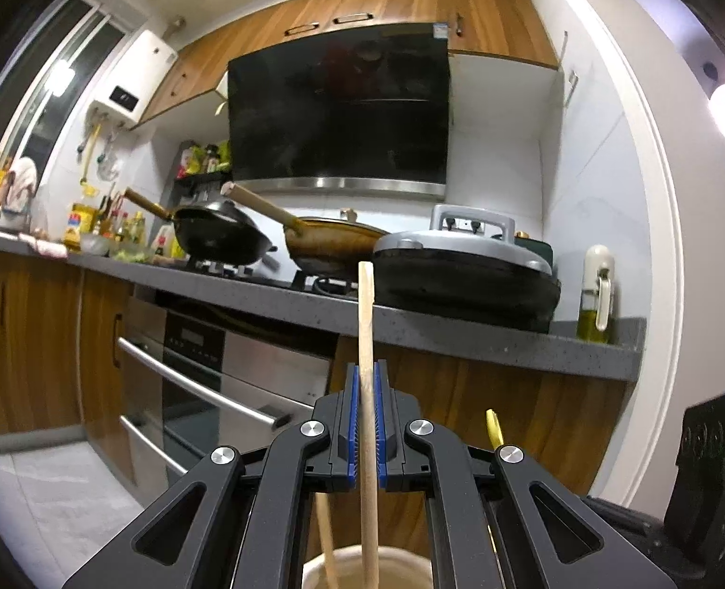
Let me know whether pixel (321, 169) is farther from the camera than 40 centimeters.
Yes

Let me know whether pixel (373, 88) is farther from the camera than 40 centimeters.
Yes

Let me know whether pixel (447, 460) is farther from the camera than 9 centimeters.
No

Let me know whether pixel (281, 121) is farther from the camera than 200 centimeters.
No

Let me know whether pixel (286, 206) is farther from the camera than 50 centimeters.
Yes

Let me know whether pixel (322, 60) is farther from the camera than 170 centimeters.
No

